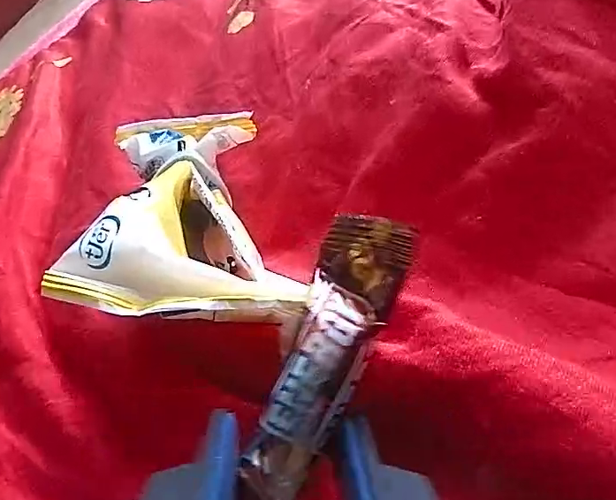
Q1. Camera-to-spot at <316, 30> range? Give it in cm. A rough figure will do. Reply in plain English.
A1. Close to 22 cm.

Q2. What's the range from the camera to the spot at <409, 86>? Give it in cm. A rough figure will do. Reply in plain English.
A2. I'd say 17 cm.

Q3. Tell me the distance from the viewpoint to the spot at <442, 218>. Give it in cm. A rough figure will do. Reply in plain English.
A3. About 15 cm.

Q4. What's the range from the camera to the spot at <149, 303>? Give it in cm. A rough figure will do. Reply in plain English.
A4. Around 13 cm.

